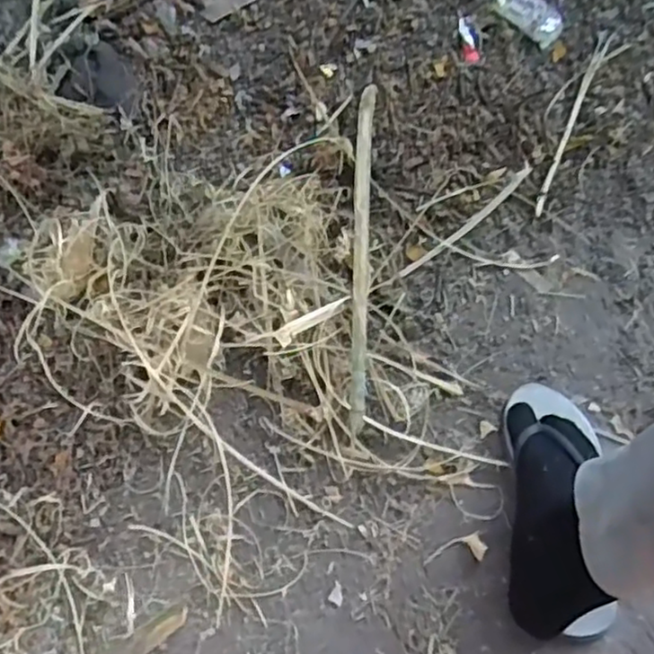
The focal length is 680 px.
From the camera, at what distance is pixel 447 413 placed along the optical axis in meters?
0.781

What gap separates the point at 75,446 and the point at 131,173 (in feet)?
1.065

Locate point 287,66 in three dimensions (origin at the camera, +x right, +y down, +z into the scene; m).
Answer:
(-0.051, -0.340, 0.884)

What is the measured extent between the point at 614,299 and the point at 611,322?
3.4cm

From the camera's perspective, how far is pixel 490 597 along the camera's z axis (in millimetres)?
687

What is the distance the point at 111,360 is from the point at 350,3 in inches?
22.81

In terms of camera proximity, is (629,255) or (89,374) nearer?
(89,374)

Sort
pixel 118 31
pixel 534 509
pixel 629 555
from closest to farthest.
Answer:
1. pixel 629 555
2. pixel 534 509
3. pixel 118 31

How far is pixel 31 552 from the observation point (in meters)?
0.704

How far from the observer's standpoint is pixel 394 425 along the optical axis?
76.1cm

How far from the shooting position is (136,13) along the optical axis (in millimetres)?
871

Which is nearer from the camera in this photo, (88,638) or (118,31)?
(88,638)

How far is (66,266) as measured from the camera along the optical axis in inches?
28.59

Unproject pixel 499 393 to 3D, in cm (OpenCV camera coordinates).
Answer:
(19.9, 7.6, 78.4)

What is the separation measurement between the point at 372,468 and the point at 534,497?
170mm

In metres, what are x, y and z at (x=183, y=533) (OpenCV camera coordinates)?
(-0.152, 0.218, 0.719)

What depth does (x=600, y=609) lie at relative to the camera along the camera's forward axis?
658 mm

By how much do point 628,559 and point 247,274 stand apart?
1.529ft

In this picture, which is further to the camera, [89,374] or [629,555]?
[89,374]

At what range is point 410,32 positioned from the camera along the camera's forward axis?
93.7 cm

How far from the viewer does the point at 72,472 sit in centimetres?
72.3

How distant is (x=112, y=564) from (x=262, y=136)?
0.532 meters

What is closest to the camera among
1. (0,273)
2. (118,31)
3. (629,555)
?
(629,555)
